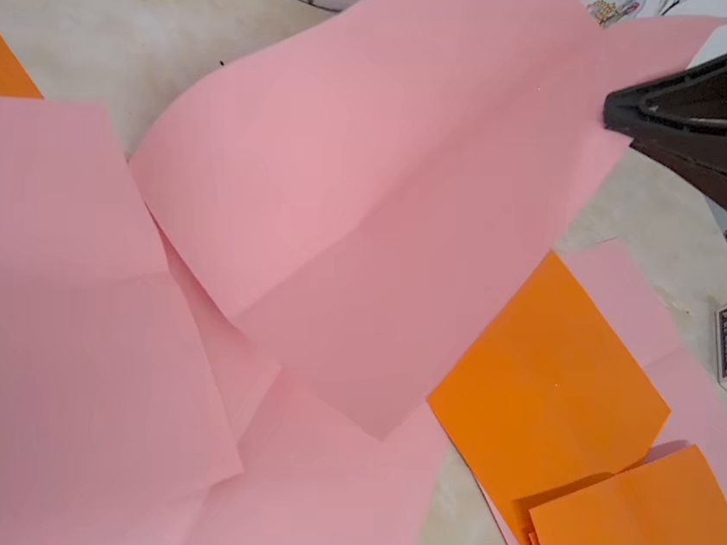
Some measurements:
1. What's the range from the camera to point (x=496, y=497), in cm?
It's about 33.4 cm away.
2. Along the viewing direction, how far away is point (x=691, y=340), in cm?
I'd say 54.6 cm.
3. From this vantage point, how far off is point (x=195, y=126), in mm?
Depth: 303 mm.
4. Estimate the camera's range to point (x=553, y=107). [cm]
28.6 cm from the camera.
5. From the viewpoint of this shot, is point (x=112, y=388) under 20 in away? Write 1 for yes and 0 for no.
1
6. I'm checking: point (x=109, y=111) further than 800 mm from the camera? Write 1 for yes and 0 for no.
0
